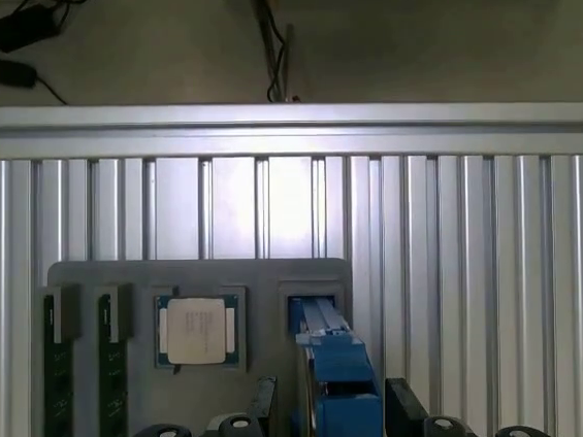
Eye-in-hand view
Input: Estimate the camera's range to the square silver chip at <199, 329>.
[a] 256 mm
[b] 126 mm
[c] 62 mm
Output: [a]
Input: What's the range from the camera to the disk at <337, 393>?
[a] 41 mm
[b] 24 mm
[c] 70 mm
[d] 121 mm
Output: [d]
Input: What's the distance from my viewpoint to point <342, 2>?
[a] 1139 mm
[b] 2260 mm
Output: [a]
